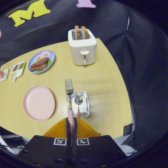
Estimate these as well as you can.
The surface at column 79, row 134 or the toaster at column 82, row 50: which one is nearer the camera? Reply in plain English.
The surface at column 79, row 134 is closer to the camera.
From this vantage point, how far off is the surface at column 92, row 139? Reply in plain English.
6.1 cm or so.
How far from the wooden table at column 105, row 77 is the toaster at column 82, row 50? Reply in plain English.
My estimate is 19.5 cm.
Who's closer to the camera, the wooden table at column 105, row 77 or the surface at column 45, row 42? Reply in plain English.
The wooden table at column 105, row 77 is nearer the lens.
Which one is more distant from the lens: the surface at column 85, row 69 or the surface at column 121, row 39? Reply in plain English.
The surface at column 121, row 39, it's more distant.
